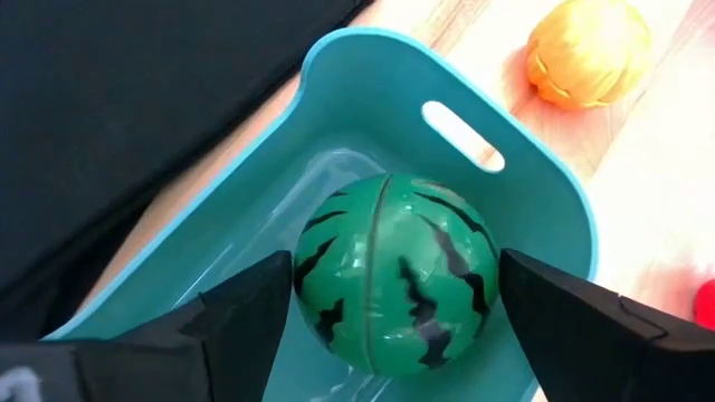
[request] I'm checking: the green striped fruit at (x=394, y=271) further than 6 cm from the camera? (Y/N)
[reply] Y
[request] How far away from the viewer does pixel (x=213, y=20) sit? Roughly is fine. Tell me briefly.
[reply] Around 14 cm.
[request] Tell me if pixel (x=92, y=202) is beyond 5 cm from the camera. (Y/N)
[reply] Y
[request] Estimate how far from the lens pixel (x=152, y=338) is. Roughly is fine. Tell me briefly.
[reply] Roughly 6 cm from the viewpoint.
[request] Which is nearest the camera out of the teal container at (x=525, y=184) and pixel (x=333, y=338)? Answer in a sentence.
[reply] It looks like pixel (x=333, y=338) is nearer.
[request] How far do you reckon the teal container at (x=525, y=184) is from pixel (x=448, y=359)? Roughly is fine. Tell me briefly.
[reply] About 6 cm.
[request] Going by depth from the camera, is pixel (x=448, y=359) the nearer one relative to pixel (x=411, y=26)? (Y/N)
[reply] Y
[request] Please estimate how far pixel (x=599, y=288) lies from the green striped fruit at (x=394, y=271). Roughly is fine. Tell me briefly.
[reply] roughly 4 cm
